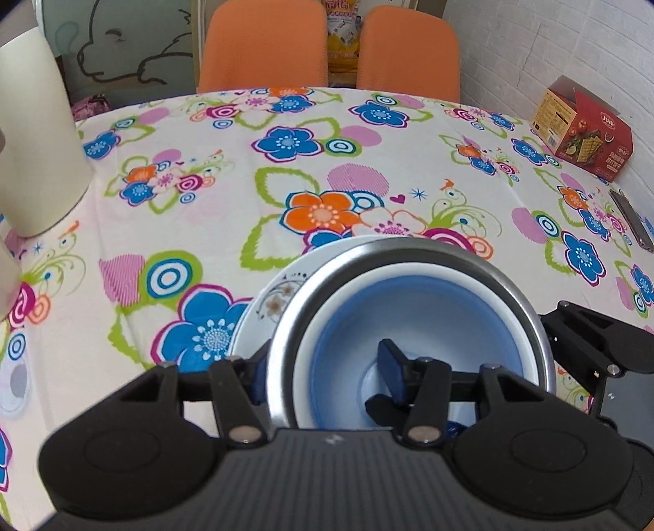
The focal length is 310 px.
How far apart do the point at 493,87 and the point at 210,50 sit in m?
0.918

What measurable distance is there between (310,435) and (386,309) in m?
0.089

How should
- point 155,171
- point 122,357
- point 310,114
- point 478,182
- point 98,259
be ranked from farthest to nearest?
point 310,114 → point 478,182 → point 155,171 → point 98,259 → point 122,357

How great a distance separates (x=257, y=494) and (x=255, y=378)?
63 mm

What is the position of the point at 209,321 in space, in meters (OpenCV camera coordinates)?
(-0.084, 0.033, 0.187)

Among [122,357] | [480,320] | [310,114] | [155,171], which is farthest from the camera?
[310,114]

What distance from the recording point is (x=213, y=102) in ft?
1.209

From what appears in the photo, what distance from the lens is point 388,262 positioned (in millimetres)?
137

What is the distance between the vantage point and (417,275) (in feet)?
0.446

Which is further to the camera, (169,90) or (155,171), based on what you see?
(169,90)

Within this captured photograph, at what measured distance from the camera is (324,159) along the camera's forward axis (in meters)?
0.307

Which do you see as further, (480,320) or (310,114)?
(310,114)

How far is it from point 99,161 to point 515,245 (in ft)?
1.600

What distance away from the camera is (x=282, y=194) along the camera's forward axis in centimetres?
26.6

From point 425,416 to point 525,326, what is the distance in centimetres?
9.2

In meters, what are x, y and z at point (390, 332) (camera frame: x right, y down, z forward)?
(0.026, 0.030, 0.148)

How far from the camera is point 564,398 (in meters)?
0.181

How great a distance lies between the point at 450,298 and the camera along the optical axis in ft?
0.458

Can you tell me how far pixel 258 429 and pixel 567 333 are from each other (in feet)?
0.494

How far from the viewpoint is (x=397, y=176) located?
306 millimetres

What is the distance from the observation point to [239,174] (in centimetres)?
27.6

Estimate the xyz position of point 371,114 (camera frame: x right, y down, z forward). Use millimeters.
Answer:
(47, -223, 389)
